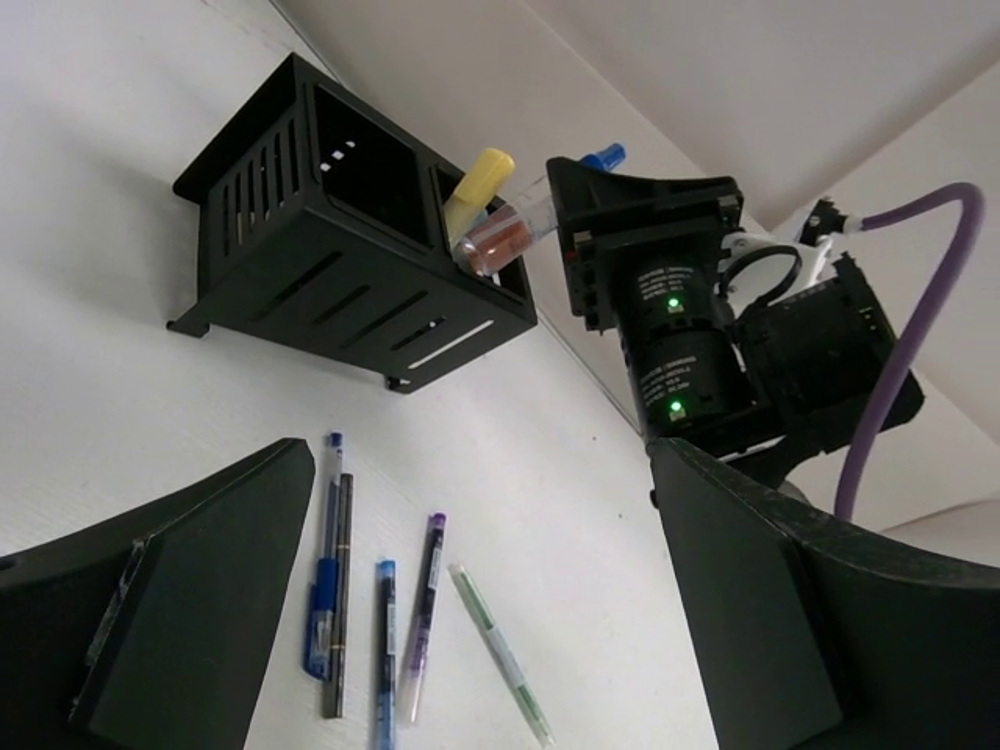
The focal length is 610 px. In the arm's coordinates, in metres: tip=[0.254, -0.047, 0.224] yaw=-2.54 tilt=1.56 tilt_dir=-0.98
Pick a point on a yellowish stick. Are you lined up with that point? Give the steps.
Yellowish stick: at (478, 177)
Going straight down, the gripper lands at: (97, 626)
Offset right in the picture ~ 0.070 m
Offset up in the picture ~ 0.270 m
Picture right, in the arm's axes = (cos(yaw), sin(yaw)) = (cos(-2.54), sin(-2.54)) = (-0.824, -0.566)
Picture up, in the arm's axes = (-sin(yaw), cos(yaw)) = (0.566, -0.824)
Move = offset right * picture right + offset up * picture up = 0.070 * (-0.824, -0.566) + 0.270 * (0.566, -0.824) = (0.095, -0.262) m
Target = tip + move = (0.254, -0.047) + (0.095, -0.262) = (0.349, -0.309) m
Distance to move = sqrt(0.095**2 + (-0.262)**2) = 0.279 m
Lined up (within 0.02 m)? 0.279 >= 0.02, so no
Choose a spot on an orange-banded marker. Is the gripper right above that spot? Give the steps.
Orange-banded marker: at (500, 242)
Going straight down, the gripper lands at: (97, 626)
Offset right in the picture ~ 0.104 m
Offset up in the picture ~ 0.243 m
Picture right, in the arm's axes = (cos(yaw), sin(yaw)) = (cos(-2.54), sin(-2.54)) = (-0.824, -0.566)
Picture up, in the arm's axes = (-sin(yaw), cos(yaw)) = (0.566, -0.824)
Move = offset right * picture right + offset up * picture up = 0.104 * (-0.824, -0.566) + 0.243 * (0.566, -0.824) = (0.052, -0.259) m
Target = tip + move = (0.254, -0.047) + (0.052, -0.259) = (0.306, -0.306) m
Distance to move = sqrt(0.052**2 + (-0.259)**2) = 0.264 m
Lined up (within 0.02 m)? 0.264 >= 0.02, so no
